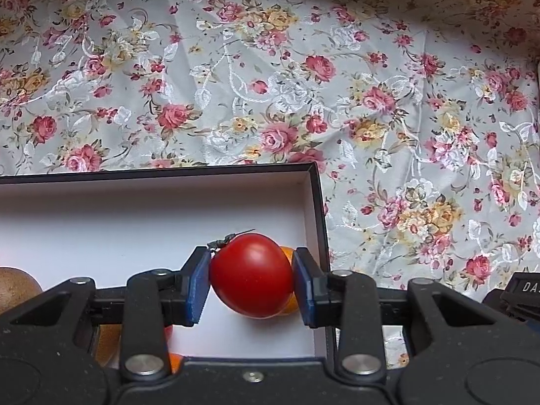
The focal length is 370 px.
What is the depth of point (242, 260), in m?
0.127
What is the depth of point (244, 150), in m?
0.261
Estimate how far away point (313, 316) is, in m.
0.099
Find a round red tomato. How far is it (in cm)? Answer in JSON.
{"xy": [251, 275], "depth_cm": 12.5}
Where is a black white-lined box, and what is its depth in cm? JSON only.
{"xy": [113, 211], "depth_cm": 24.0}
